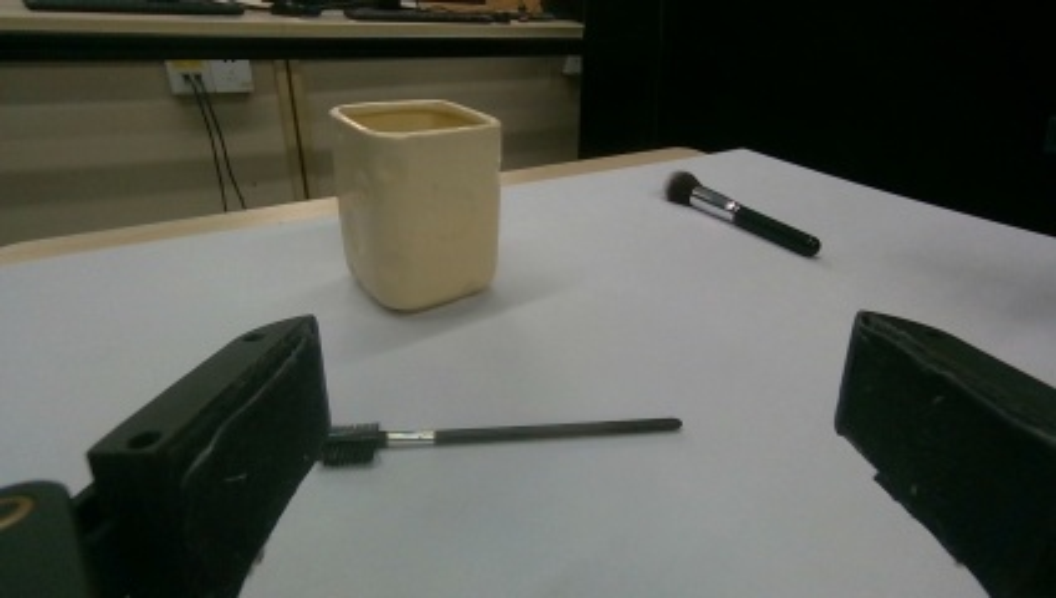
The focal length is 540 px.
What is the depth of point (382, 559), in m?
0.189
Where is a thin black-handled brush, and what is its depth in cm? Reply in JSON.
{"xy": [354, 442], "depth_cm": 22.8}
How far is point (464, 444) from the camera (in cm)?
23.9
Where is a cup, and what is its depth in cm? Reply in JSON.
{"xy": [417, 145], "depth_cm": 27.5}
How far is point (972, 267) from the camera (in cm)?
43.7
